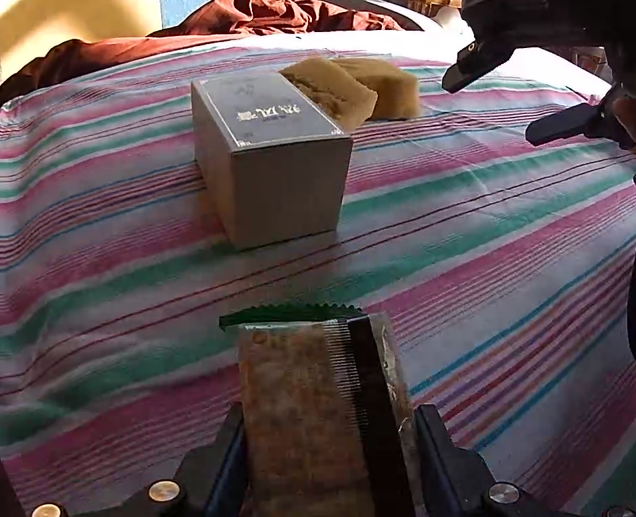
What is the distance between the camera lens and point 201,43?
42.2 centimetres

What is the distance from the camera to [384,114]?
29.2 cm

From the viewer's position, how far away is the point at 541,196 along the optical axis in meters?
0.243

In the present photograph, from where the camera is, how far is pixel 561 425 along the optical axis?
12.7 centimetres

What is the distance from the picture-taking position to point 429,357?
14.8 centimetres

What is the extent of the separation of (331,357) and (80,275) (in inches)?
5.00

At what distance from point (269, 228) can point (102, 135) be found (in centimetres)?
17.2

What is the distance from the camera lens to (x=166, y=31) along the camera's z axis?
53.2cm

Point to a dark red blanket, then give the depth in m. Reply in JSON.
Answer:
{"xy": [228, 25], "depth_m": 0.521}

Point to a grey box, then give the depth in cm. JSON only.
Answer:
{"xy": [271, 159], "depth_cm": 16.0}

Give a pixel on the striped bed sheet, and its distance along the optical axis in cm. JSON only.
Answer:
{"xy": [468, 253], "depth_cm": 19.4}

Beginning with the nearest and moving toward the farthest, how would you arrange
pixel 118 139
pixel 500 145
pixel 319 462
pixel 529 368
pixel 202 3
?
1. pixel 319 462
2. pixel 529 368
3. pixel 118 139
4. pixel 500 145
5. pixel 202 3

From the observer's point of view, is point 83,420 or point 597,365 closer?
point 83,420

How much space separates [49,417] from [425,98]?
0.359 metres

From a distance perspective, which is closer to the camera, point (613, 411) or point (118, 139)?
point (613, 411)

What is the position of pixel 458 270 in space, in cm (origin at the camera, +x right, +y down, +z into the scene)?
(6.5, 0.5, 18.4)

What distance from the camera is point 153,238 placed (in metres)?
0.184

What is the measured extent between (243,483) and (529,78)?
0.568 metres

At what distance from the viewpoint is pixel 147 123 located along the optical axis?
0.270 m

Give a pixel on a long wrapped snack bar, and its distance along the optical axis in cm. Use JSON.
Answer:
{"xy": [322, 479], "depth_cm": 8.7}

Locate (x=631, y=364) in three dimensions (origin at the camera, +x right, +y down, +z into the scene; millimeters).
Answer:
(148, 46, 148)
